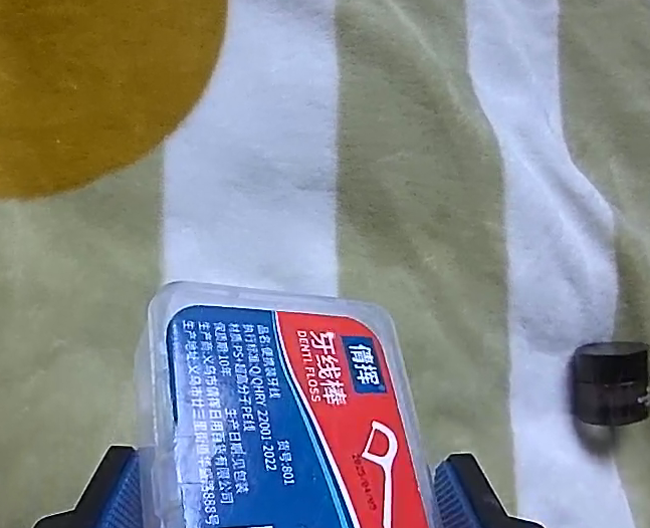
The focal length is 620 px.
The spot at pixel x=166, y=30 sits 23 cm from the camera.
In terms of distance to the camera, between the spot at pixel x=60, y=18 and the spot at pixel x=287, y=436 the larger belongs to the spot at pixel x=60, y=18.
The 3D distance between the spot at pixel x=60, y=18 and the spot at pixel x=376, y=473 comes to 22 cm.
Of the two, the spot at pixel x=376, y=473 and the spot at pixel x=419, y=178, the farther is the spot at pixel x=419, y=178.
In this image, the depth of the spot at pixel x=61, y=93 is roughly 22 cm.
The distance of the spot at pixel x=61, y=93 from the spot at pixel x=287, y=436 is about 18 cm.
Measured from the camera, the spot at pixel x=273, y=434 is 10 cm away.
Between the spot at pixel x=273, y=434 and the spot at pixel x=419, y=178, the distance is 17 cm.
